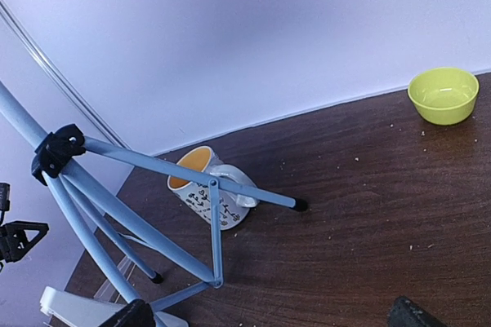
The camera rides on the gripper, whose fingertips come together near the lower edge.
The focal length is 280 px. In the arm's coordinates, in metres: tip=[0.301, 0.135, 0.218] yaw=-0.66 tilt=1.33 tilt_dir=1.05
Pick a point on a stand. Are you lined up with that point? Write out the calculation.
Stand: at (71, 184)
Going straight down, the gripper lands: below the image
Error right in the image: about -0.179 m
Error up in the image: about 0.119 m
Image right, in the arm's axes = (cos(yaw), sin(yaw)) = (cos(-0.66), sin(-0.66)) = (0.790, -0.613)
Image up, in the arm's axes = (-sin(yaw), cos(yaw)) = (0.613, 0.790)
Move = error right * image right + error up * image up = -0.179 * (0.790, -0.613) + 0.119 * (0.613, 0.790) = (-0.068, 0.204) m
Target = tip + move = (0.301, 0.135) + (-0.068, 0.204) = (0.233, 0.339) m
Length of the move = sqrt((-0.068)^2 + 0.204^2) = 0.215 m
Lined up (within 0.02 m)? 0.215 >= 0.02, so no
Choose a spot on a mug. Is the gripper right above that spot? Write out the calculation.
Mug: at (238, 210)
Going straight down, the gripper lands: below the image
Error right in the image: about -0.148 m
Error up in the image: about 0.256 m
Image right, in the arm's axes = (cos(yaw), sin(yaw)) = (cos(-0.66), sin(-0.66)) = (0.790, -0.613)
Image up, in the arm's axes = (-sin(yaw), cos(yaw)) = (0.613, 0.790)
Move = error right * image right + error up * image up = -0.148 * (0.790, -0.613) + 0.256 * (0.613, 0.790) = (0.040, 0.293) m
Target = tip + move = (0.301, 0.135) + (0.040, 0.293) = (0.341, 0.428) m
Length of the move = sqrt(0.040^2 + 0.293^2) = 0.296 m
Lined up (within 0.02 m)? 0.296 >= 0.02, so no
